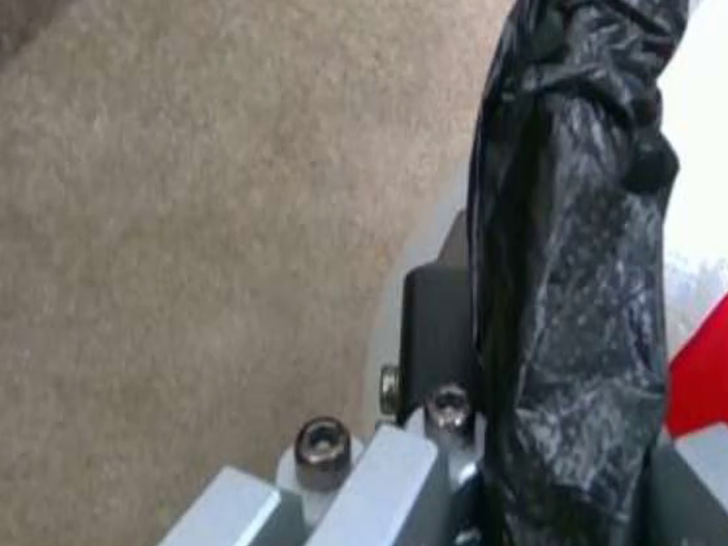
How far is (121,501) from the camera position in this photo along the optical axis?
39.3cm

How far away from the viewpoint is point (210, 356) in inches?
16.99

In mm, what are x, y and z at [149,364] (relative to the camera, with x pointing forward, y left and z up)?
(417, 133, -42)

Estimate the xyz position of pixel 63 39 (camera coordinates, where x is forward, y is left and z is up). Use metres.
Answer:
(0.451, 0.201, 0.118)

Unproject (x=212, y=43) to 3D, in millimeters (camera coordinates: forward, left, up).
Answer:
(491, 112, 129)

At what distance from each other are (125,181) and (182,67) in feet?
0.263

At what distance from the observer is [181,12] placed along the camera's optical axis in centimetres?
48.8

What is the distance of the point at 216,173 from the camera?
0.465m

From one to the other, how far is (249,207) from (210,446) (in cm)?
12.8

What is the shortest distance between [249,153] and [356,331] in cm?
12.5

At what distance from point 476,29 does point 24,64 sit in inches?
14.51

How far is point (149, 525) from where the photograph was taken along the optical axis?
1.295 ft

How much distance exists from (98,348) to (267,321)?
0.343 ft

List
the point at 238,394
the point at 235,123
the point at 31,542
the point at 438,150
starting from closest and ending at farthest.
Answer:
the point at 31,542 → the point at 238,394 → the point at 235,123 → the point at 438,150

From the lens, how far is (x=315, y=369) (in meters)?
0.455

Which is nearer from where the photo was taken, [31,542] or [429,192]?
[31,542]

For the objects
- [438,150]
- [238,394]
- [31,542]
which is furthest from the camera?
[438,150]

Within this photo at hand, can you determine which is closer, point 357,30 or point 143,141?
point 143,141

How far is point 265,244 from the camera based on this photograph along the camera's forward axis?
464 millimetres

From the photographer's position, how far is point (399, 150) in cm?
52.7

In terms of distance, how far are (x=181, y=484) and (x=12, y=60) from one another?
0.233 metres

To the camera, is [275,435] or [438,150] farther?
[438,150]

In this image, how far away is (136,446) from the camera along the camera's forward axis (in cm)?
40.3
